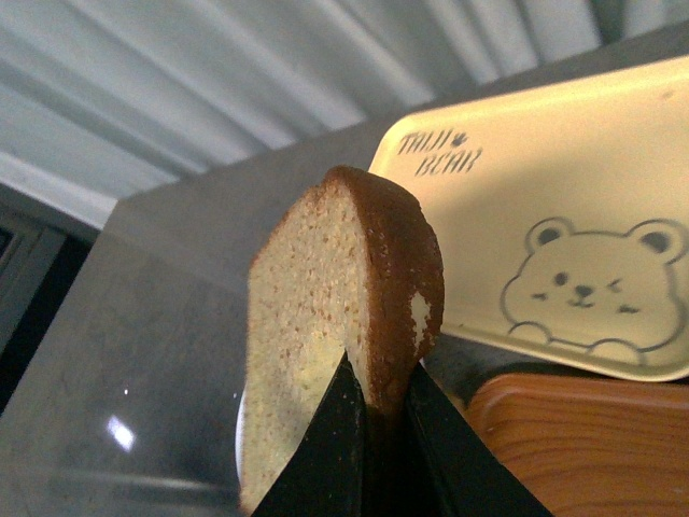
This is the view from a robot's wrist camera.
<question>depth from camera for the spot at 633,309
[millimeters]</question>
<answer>Roughly 246 millimeters</answer>
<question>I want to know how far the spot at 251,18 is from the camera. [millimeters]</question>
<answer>Roughly 463 millimeters</answer>
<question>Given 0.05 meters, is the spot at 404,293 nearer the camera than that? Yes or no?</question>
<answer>No</answer>
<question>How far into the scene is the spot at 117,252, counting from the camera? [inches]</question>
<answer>Roughly 39.7 inches</answer>
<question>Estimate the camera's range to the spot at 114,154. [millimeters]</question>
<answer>Roughly 883 millimeters</answer>
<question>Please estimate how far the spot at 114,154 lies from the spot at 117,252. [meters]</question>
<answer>Roughly 0.244 meters</answer>
